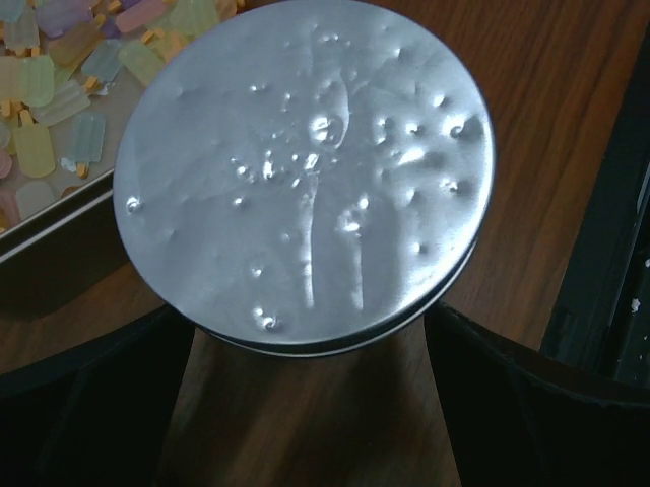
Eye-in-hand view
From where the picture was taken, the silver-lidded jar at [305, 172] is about 3.3 in away.
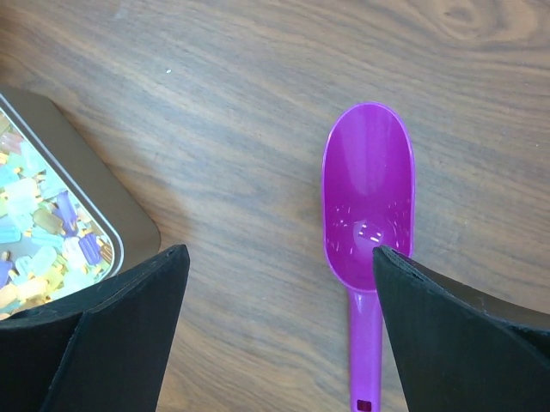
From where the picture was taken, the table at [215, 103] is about 10.8 in away.
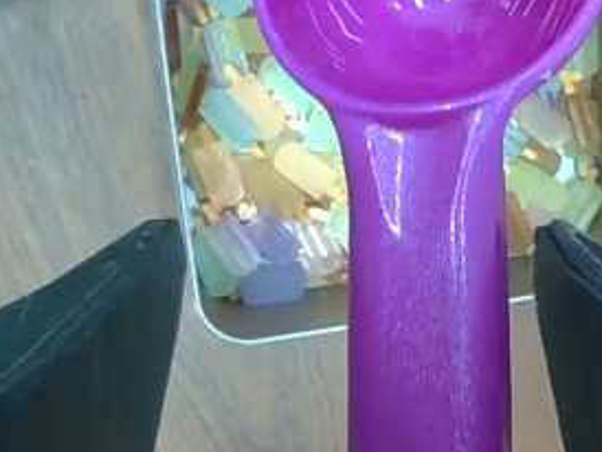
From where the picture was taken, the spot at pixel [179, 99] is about 13.7 in away.
